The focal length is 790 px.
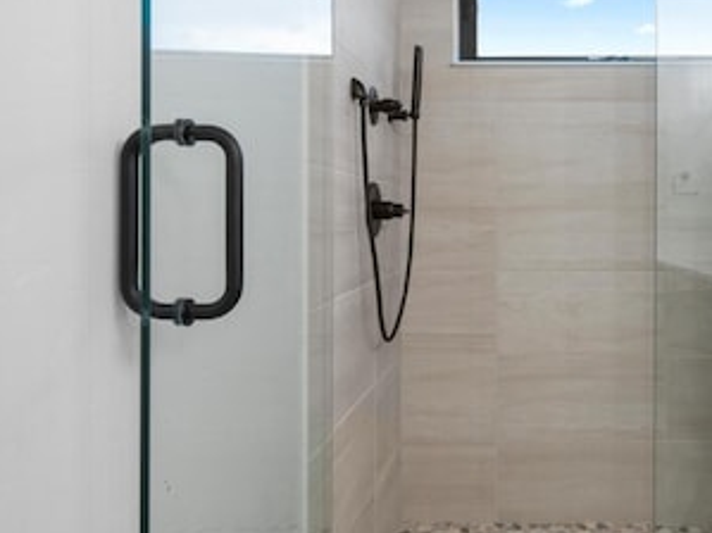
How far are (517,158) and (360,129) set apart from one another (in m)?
0.81

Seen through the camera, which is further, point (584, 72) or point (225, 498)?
point (584, 72)

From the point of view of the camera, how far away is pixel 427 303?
283cm

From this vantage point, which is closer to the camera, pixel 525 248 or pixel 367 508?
pixel 367 508

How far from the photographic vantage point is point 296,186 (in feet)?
4.76

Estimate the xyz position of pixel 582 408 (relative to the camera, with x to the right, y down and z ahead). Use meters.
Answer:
(0.81, 0.50, 2.75)

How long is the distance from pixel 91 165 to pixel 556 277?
6.69ft

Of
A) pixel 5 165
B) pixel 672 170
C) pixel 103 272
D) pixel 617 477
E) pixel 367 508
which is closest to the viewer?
pixel 5 165

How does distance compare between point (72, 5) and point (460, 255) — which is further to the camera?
point (460, 255)

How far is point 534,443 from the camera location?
2790mm

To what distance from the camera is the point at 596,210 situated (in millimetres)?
2694

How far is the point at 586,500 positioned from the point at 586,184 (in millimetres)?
1120

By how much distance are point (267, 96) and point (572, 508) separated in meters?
2.08

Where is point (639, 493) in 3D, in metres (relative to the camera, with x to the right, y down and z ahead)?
(1.00, 0.80, 2.70)

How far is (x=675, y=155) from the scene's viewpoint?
5.58 feet

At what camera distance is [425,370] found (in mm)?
2853

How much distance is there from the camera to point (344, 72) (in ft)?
6.44

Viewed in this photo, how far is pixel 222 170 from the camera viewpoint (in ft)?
3.61

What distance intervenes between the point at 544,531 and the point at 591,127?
1.42 m

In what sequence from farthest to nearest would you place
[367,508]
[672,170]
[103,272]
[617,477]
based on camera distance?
1. [617,477]
2. [367,508]
3. [672,170]
4. [103,272]

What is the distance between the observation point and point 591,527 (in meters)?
2.72

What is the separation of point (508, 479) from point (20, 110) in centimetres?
233

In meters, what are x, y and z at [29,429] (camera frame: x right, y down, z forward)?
(-0.32, 0.16, 0.90)
